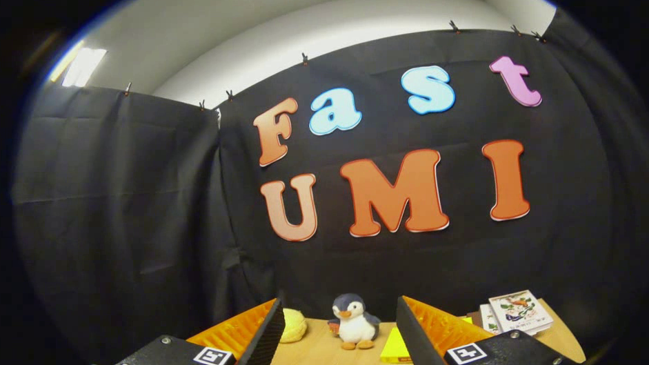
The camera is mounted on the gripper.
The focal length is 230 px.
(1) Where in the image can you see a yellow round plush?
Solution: 293,326
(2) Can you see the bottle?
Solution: No.
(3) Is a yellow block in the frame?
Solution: Yes.
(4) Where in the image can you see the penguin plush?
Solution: 354,323
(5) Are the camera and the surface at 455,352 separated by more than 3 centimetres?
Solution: Yes.
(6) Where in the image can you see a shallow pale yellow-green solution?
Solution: No shallow pale yellow-green solution in this image.
